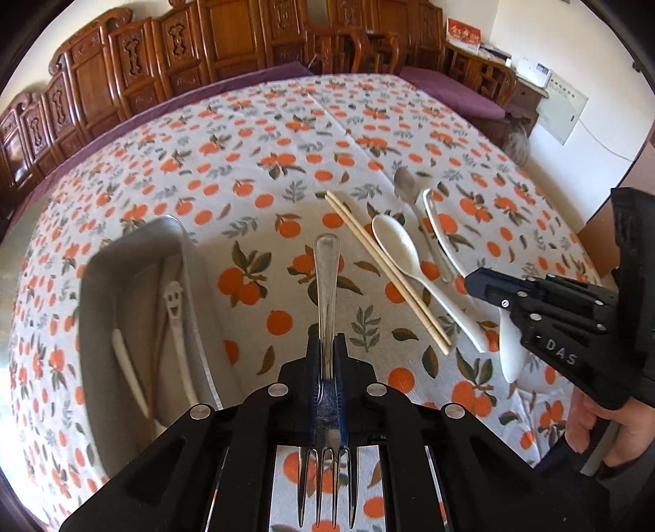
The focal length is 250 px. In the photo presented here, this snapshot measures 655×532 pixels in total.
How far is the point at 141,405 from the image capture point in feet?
0.47

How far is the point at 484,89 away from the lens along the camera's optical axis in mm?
812

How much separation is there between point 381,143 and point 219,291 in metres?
0.29

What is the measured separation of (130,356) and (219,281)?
0.12 m

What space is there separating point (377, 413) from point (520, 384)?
198 millimetres

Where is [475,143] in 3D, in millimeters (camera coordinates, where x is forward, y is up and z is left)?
(355, 249, -274)

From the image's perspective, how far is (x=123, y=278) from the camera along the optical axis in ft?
0.65

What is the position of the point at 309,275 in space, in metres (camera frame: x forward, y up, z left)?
(0.217, 0.003, 0.015)

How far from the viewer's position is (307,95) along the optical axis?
1.341 ft

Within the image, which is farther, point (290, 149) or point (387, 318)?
point (290, 149)

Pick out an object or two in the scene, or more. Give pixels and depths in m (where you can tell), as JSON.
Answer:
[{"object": "desk", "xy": [409, 102], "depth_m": 0.416}, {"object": "metal tray", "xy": [135, 245], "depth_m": 0.184}, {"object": "fork", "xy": [326, 278]}]

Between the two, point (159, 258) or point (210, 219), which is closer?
point (159, 258)

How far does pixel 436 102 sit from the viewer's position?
17.23 inches

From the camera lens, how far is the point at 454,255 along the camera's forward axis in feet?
0.76

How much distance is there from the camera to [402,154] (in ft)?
1.01

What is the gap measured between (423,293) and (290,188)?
18.0 cm

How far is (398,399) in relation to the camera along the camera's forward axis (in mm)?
74

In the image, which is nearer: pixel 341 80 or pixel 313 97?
pixel 313 97
